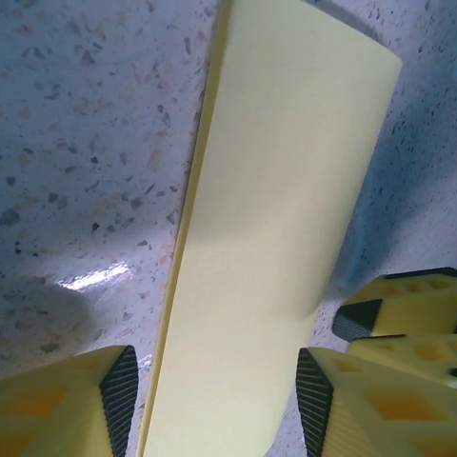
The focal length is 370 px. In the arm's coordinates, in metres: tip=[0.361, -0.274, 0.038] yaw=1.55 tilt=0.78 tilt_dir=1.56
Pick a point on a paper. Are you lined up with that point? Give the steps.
Paper: pixel (292, 118)
Where the gripper would land if lowered vertically: (154, 314)
Offset right in the picture ≈ 0.056 m
Offset up in the picture ≈ 0.050 m
Picture right, in the arm's axes = (cos(yaw), sin(yaw)) = (cos(1.55), sin(1.55)) = (0.021, 1.000)
Picture up, in the arm's axes = (-sin(yaw), cos(yaw)) = (-1.000, 0.021)
Move = offset right · picture right + offset up · picture up = 0.056 · (0.021, 1.000) + 0.050 · (-1.000, 0.021) = (-0.049, 0.057) m
Goal = tip + move = (0.361, -0.274) + (-0.049, 0.057) = (0.312, -0.217) m
Length of the move = √((-0.049)² + 0.057²) = 0.075 m
Lined up (within 0.02 m)? 0.075 ≥ 0.02, so no
